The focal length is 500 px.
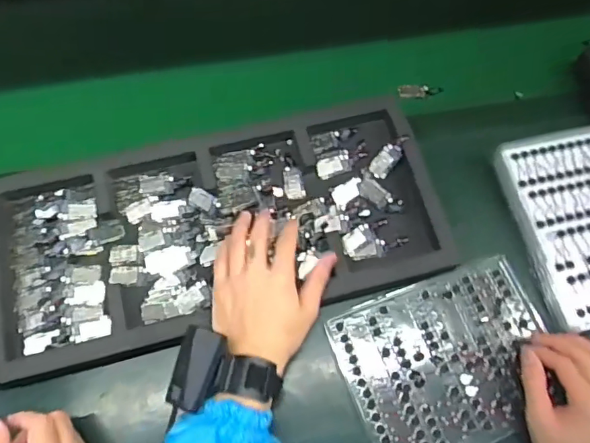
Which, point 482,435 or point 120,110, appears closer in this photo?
point 482,435

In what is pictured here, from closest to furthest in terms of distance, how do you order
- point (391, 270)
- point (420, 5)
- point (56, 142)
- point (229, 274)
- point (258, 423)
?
point (258, 423)
point (229, 274)
point (391, 270)
point (56, 142)
point (420, 5)

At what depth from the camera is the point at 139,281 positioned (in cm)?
53.0

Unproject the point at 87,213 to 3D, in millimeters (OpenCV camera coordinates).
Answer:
(-231, -9, 553)

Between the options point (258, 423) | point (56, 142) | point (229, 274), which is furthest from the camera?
point (56, 142)

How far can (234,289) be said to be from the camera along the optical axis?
475 millimetres

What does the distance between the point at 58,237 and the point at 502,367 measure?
49.3cm

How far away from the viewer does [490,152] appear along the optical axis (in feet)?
1.940

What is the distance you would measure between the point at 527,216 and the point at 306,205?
248mm

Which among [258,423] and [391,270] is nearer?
[258,423]

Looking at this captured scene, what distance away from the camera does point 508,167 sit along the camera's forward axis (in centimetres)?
57.2

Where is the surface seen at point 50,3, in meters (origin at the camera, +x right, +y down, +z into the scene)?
(-0.353, -0.315, 0.720)

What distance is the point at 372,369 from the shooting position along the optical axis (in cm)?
51.0

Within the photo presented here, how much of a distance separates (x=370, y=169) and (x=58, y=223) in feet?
1.171

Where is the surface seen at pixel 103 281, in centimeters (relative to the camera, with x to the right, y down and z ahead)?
(-20.3, 6.4, 52.9)

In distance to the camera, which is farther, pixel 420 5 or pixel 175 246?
pixel 420 5

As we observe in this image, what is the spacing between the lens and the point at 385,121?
1.957 ft

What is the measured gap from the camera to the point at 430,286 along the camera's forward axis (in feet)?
1.780

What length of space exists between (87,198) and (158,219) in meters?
0.084

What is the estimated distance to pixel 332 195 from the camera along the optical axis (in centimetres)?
56.8

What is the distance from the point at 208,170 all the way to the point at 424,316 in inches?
11.43

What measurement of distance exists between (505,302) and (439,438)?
0.545 feet

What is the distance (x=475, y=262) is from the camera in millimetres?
563
